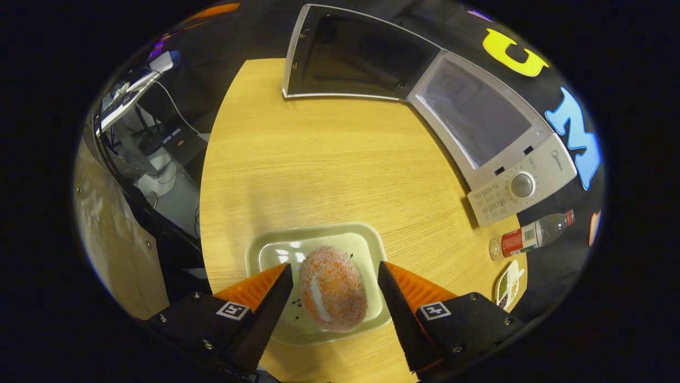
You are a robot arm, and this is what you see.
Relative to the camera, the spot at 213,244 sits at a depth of sixteen centimetres.
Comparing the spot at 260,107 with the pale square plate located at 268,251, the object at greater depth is the spot at 260,107.
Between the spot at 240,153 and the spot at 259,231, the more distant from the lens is the spot at 240,153.
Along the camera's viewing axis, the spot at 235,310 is six centimetres out.
